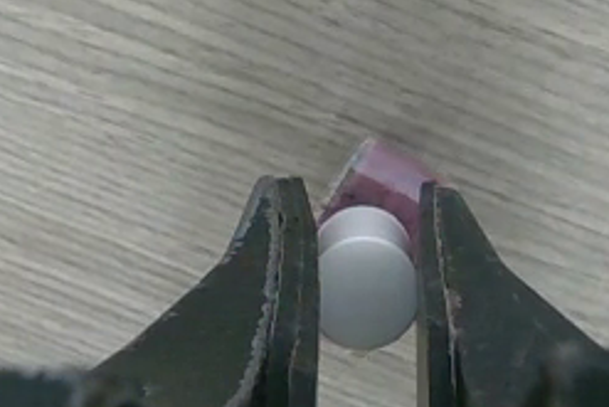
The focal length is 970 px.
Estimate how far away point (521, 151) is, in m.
0.204
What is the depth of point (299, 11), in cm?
20.1
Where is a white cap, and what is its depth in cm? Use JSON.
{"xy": [368, 272], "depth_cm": 13.6}
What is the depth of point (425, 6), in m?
0.202
